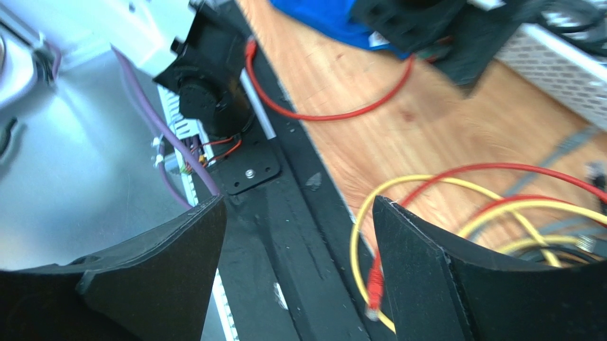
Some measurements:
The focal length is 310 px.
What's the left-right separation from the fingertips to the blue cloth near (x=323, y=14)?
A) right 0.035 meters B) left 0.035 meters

A)

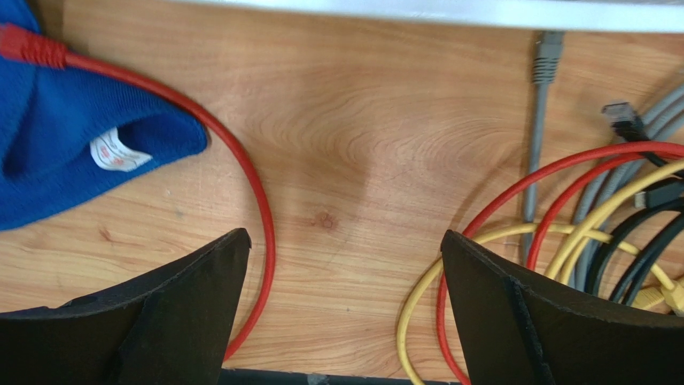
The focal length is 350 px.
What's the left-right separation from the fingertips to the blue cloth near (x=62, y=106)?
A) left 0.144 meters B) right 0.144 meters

A)

